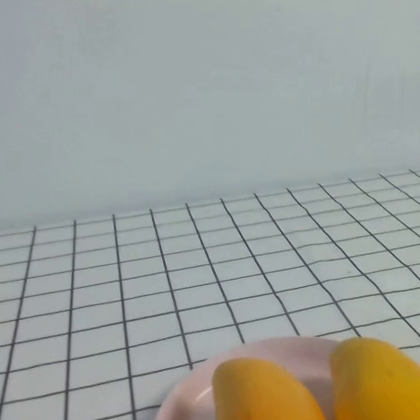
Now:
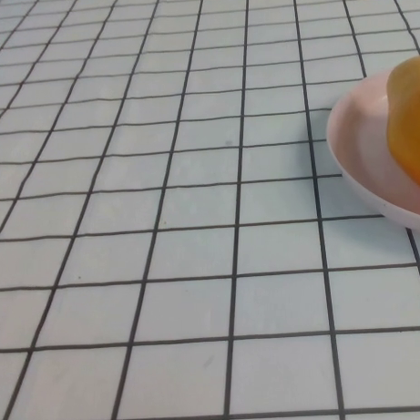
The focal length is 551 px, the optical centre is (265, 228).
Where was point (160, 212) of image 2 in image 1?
out of view
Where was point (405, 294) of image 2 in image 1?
out of view
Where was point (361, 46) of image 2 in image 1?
[184, 325]
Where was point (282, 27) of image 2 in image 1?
[108, 306]
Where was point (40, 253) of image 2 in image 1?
out of view
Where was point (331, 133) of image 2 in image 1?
out of view
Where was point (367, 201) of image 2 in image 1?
out of view
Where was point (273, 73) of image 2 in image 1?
[99, 366]
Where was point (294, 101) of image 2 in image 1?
[120, 401]
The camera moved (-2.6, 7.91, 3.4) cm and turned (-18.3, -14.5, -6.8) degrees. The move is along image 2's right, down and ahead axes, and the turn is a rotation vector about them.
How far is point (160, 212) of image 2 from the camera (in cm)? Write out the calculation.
Match in image 1: out of view, so can't triangulate
Depth by eye ≈ 34.1 cm
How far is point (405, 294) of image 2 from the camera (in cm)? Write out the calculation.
Match in image 1: out of view, so can't triangulate
Depth by eye ≈ 27.7 cm
